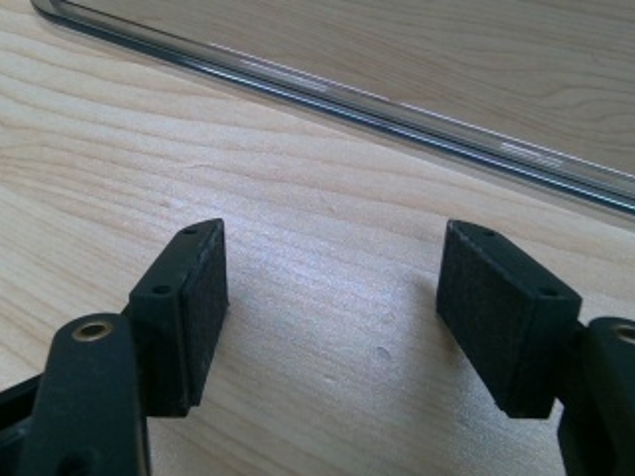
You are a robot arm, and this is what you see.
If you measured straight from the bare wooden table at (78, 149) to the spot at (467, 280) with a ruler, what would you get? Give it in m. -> Straight line: 0.116 metres.
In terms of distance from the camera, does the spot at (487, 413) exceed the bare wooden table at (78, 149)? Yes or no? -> No.
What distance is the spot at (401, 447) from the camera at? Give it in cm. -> Close to 9.2 centimetres.
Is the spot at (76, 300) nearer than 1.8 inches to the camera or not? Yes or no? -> No.
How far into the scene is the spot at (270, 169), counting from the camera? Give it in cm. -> Close to 12.6 centimetres.
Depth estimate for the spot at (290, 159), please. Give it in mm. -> 128 millimetres from the camera.
